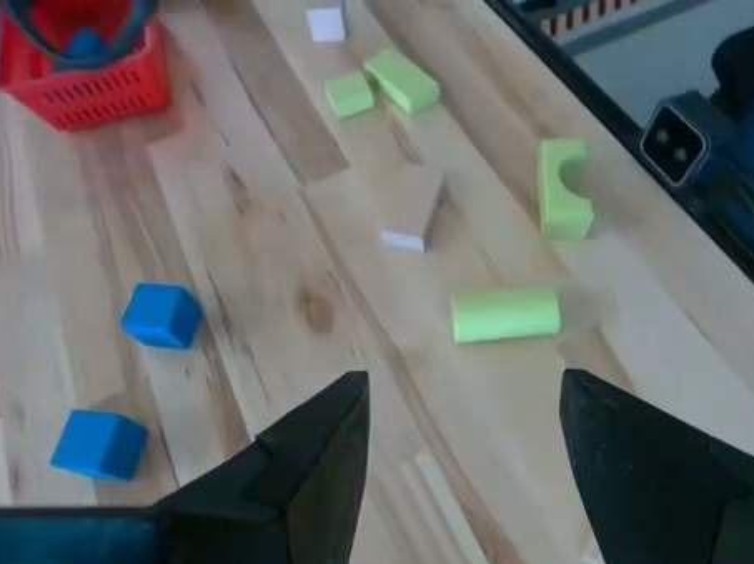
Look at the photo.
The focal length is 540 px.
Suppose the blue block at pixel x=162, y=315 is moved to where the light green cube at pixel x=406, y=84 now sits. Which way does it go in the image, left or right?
Right

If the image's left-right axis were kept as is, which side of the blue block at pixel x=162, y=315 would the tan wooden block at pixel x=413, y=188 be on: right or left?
Right

